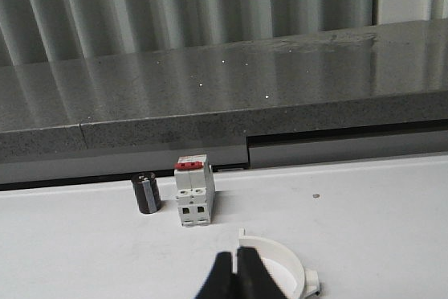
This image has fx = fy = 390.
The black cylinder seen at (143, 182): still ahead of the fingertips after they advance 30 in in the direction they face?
No
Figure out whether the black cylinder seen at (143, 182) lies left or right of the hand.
Left
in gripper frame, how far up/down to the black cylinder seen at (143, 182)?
4.5 in down
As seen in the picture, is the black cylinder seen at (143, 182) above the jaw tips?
Yes
